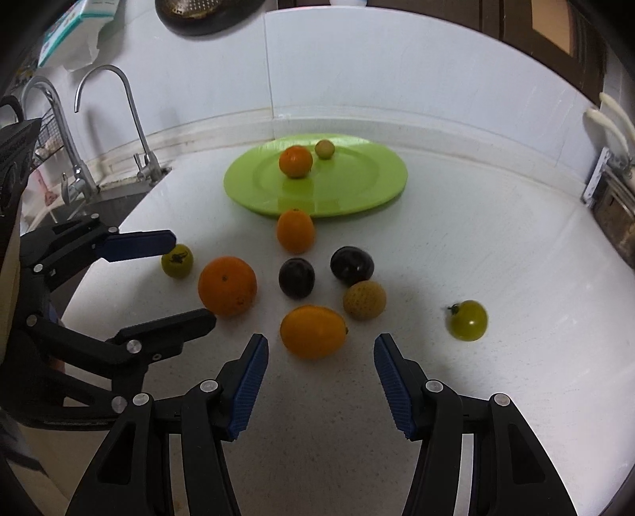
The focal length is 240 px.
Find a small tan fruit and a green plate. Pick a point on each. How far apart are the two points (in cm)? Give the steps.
Small tan fruit: at (364, 300), depth ~ 14.6 cm
Green plate: at (364, 174), depth ~ 27.0 cm
Difference across the image ~ 13.5 cm
Depth difference = 27.0 - 14.6 = 12.4 cm
Total distance = sqrt(difference across the image**2 + depth difference**2) = sqrt(13.5**2 + 12.4**2) = 18.3 cm
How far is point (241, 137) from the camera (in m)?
0.37
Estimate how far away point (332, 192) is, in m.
0.25
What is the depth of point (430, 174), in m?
0.29
